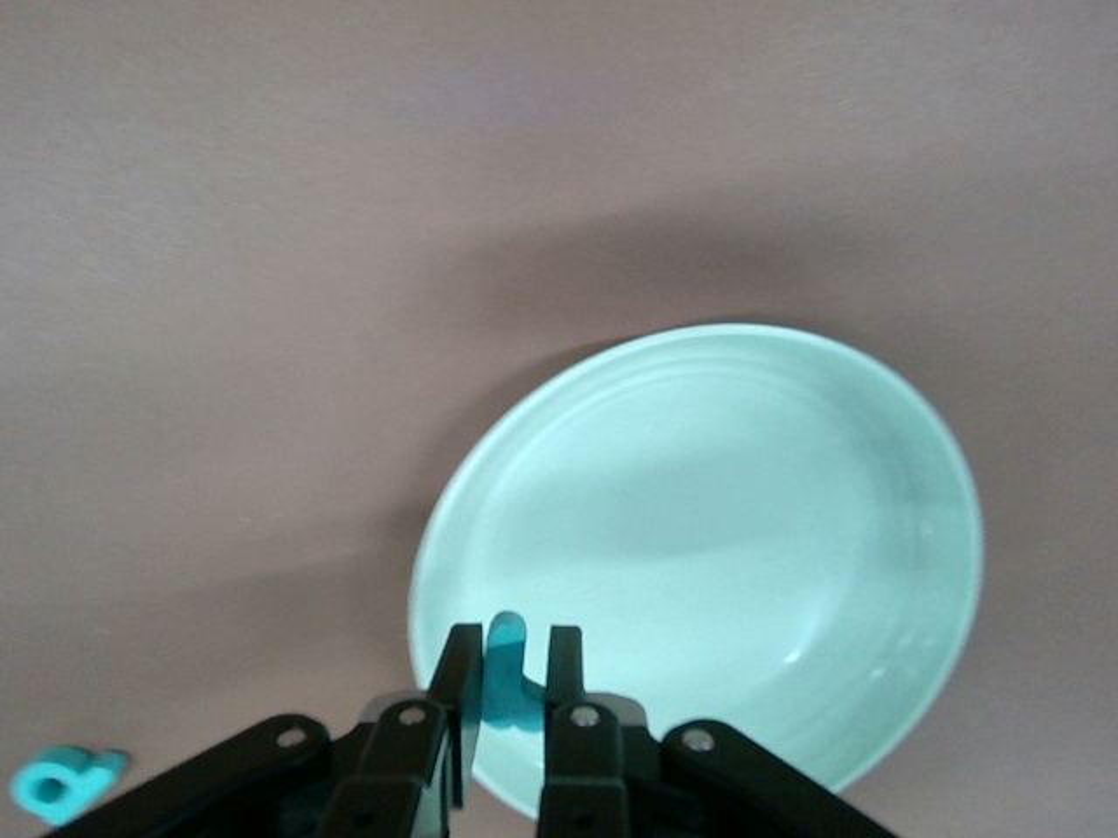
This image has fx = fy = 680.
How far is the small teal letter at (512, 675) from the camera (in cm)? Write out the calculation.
Physical span ≈ 2.4 cm
Edge pixels: (512, 613), (512, 727)
Span in pixels = 727 − 613 = 114 px
Depth = focal length × physical span ÷ span in pixels = 680 × 2.4 ÷ 114 = 14.3 cm
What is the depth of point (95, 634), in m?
0.233
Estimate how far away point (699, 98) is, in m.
0.209
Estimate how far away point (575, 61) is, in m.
0.202
